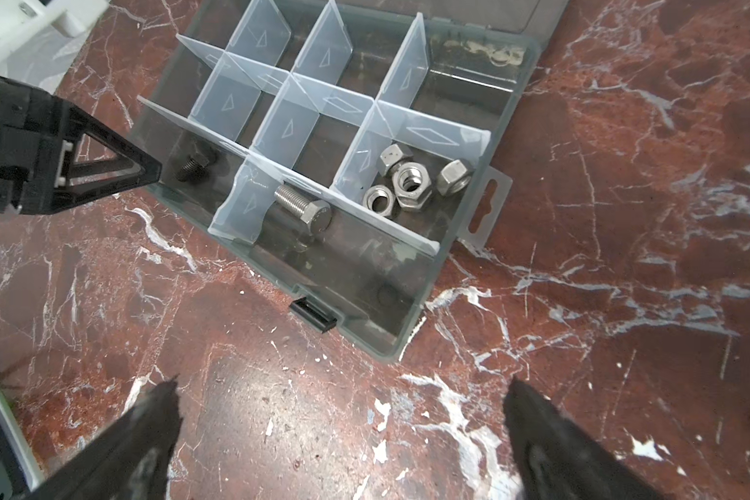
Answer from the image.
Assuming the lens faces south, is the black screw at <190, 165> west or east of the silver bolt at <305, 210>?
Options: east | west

east

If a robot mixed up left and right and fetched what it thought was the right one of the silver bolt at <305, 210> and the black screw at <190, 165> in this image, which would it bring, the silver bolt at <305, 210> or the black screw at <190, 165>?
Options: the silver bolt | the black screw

the black screw

